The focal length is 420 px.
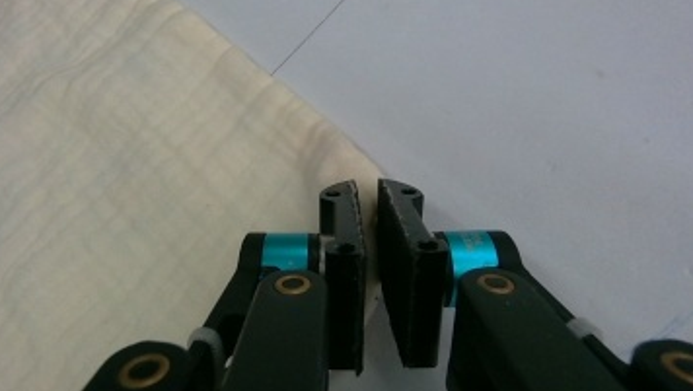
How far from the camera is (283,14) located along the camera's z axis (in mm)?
156

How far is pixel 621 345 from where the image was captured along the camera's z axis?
0.097m

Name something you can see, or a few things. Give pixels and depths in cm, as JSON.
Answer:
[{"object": "cloth", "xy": [104, 164], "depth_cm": 13.8}]

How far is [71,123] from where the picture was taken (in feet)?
0.487

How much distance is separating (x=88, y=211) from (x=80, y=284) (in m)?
0.024

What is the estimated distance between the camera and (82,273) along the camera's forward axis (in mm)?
122

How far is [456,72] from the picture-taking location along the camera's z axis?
134 millimetres

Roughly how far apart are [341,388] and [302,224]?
4.0cm

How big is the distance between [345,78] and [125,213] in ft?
0.270

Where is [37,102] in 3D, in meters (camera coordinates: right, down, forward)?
(-0.119, -0.036, 0.156)

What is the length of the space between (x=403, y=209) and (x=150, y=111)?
10.5cm

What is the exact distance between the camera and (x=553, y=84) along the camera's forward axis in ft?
0.419

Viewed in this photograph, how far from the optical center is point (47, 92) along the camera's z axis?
6.19 inches

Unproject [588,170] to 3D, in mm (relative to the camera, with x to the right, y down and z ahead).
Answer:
(64, -7, 115)

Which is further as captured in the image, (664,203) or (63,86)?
(63,86)

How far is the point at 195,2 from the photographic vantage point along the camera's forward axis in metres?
0.167

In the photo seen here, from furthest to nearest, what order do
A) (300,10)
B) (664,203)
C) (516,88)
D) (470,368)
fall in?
(300,10) → (516,88) → (664,203) → (470,368)

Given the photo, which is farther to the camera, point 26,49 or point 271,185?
point 26,49
